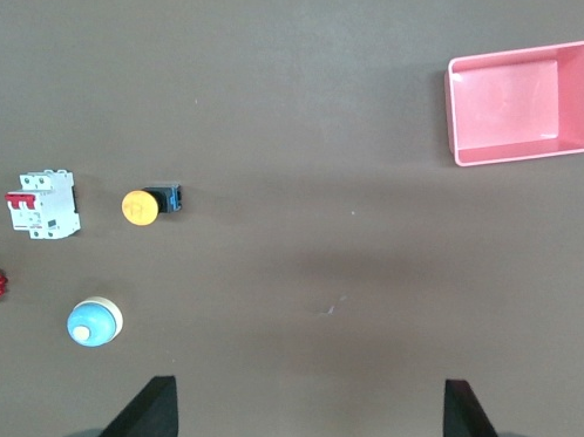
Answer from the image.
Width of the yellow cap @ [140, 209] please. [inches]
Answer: 1.5 in
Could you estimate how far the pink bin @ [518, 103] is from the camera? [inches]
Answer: 20.6 in
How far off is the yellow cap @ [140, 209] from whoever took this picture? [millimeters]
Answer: 485 mm
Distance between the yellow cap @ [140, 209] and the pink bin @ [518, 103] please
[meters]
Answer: 0.440 m
